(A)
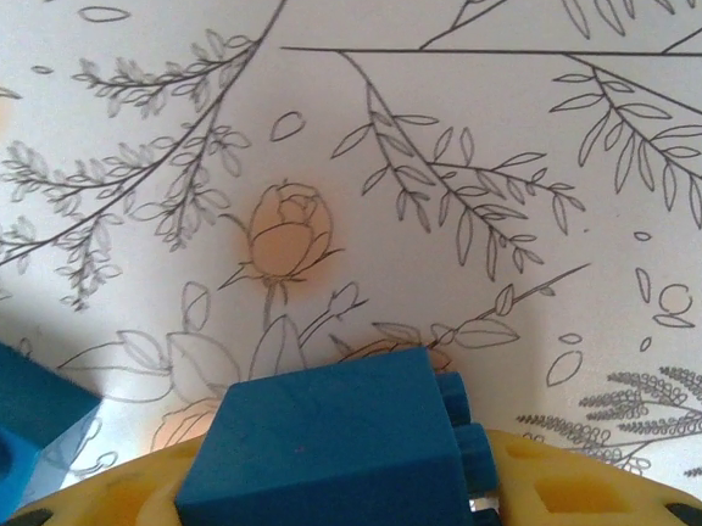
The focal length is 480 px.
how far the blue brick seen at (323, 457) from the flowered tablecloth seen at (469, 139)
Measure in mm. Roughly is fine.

59

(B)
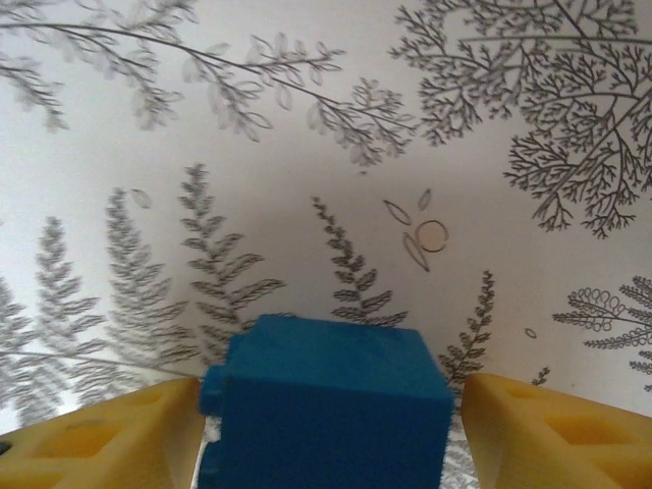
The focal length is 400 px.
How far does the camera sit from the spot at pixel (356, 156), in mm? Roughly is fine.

90

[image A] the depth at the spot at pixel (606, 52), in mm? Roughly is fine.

80

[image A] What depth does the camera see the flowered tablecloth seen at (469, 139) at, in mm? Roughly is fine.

85

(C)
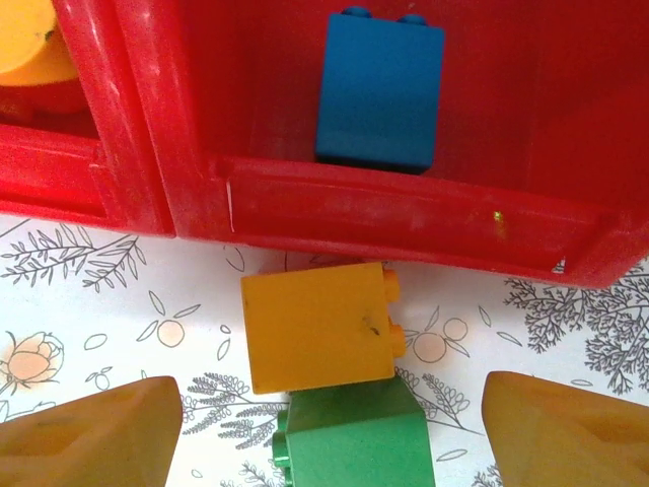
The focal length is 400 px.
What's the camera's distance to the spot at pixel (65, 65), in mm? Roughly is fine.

107

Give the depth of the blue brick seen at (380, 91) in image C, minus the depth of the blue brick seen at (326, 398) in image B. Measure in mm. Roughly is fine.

39

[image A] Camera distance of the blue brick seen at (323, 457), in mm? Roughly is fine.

68

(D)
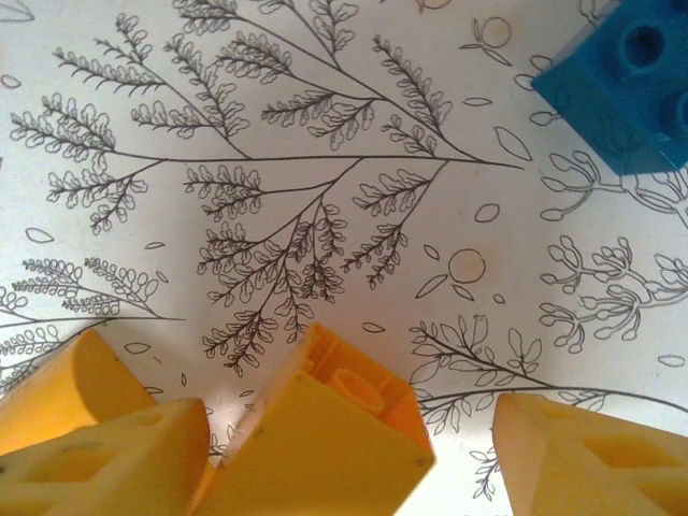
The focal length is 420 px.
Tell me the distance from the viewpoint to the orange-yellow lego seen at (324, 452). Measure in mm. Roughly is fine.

76

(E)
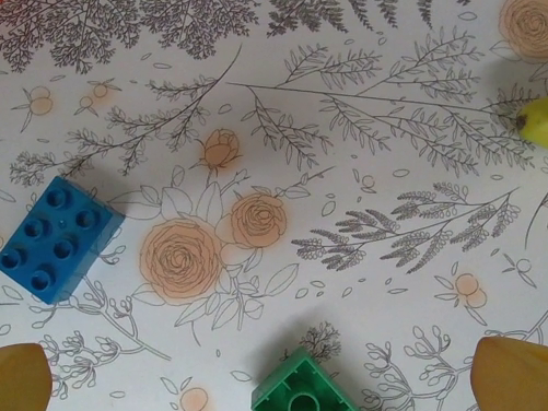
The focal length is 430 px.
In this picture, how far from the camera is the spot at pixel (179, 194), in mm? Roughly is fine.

206

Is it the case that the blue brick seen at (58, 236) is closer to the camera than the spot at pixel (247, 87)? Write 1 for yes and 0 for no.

1

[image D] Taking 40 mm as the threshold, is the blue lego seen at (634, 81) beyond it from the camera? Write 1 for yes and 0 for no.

1

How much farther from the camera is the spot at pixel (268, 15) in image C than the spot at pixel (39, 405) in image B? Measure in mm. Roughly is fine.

33

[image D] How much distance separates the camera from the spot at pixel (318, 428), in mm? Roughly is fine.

76

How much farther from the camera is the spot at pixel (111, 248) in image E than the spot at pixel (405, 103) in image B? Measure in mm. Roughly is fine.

114

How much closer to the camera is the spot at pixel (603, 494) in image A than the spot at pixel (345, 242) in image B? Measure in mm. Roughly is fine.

24

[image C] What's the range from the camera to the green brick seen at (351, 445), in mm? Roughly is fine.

105

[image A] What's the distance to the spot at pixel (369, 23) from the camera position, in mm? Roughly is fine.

83

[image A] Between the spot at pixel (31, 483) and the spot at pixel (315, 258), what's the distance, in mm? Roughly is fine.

70

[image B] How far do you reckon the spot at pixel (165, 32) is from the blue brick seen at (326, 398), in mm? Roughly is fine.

84

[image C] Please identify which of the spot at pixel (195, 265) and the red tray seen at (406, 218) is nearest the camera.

red tray seen at (406, 218)

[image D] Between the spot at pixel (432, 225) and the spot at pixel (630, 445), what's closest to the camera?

spot at pixel (630, 445)

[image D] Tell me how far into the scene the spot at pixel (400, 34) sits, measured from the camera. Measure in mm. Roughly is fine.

97

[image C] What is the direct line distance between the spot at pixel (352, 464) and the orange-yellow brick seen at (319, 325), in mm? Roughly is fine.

38

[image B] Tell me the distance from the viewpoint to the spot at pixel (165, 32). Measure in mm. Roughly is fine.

87

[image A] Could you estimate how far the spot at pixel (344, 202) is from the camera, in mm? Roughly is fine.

90

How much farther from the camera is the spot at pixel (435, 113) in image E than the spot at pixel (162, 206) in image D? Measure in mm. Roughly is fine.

112

